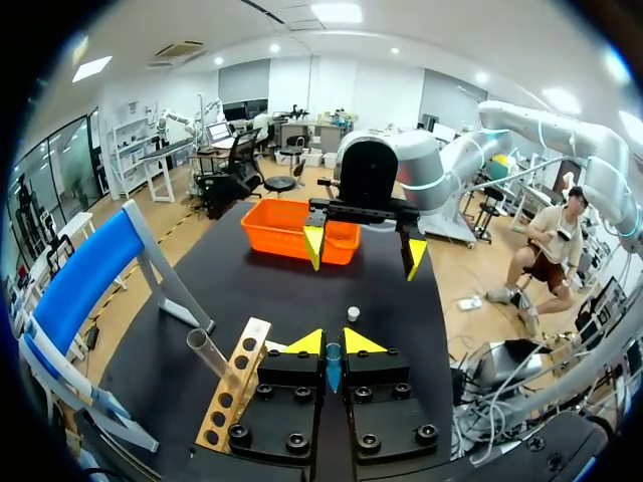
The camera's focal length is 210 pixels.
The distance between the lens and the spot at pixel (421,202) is 38.8 centimeters.
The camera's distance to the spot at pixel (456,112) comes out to 364.9 centimeters.
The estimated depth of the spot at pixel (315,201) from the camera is 24.8 centimeters.
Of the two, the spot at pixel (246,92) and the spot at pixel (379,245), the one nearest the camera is the spot at pixel (379,245).
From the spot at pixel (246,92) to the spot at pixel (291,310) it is 615.8 centimeters.
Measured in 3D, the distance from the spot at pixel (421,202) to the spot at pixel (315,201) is 24.3 centimeters.
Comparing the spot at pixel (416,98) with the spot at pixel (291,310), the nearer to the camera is the spot at pixel (291,310).
